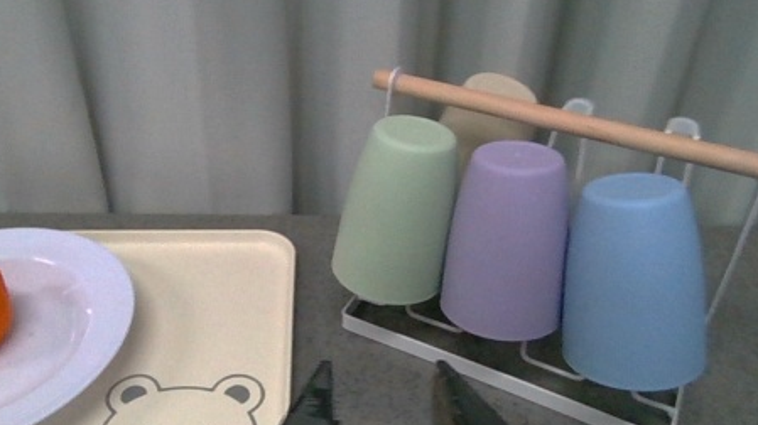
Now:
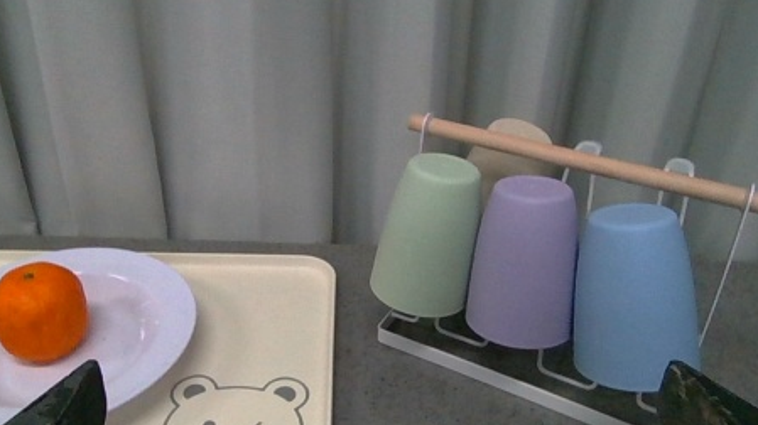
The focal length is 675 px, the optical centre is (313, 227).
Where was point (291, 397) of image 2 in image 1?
[244, 397]
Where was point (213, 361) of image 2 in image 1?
[156, 358]
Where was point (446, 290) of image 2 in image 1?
[418, 274]
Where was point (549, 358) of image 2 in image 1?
[534, 345]
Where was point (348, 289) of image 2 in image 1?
[310, 266]
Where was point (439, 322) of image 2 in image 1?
[411, 308]
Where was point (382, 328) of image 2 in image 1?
[347, 313]
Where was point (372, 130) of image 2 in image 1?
[333, 88]
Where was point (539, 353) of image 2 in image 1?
[523, 343]
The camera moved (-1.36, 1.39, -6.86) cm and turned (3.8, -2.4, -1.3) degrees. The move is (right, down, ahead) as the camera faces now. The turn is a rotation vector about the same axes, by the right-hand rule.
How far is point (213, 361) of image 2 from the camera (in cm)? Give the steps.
Same point in image 1: (156, 358)
Lens distortion: small
Corrected for the turn = (156, 358) rotated by (-3.8, 2.4, 1.3) degrees = (180, 400)
Disparity in y = 400 - 361 = 39 px
Pixels from centre = 400 - 227 = 173 px
Depth = (focal length * move down - pixels from centre * move ahead) / disparity = (675 * 1.39 - 173 * (-6.86)) / 39 = (938.25 - (-1186.78)) / 39 = 2125.03 / 39 = 54.5 cm
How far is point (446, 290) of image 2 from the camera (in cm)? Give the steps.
Same point in image 1: (418, 274)
Lens distortion: small
Corrected for the turn = (418, 274) rotated by (-3.8, 2.4, 1.3) degrees = (446, 323)
Disparity in y = 323 - 290 = 33 px
Pixels from centre = 323 - 227 = 96 px
Depth = (focal length * move down - pixels from centre * move ahead) / disparity = (675 * 1.39 - 96 * (-6.86)) / 33 = (938.25 - (-658.56)) / 33 = 1596.81 / 33 = 48.4 cm
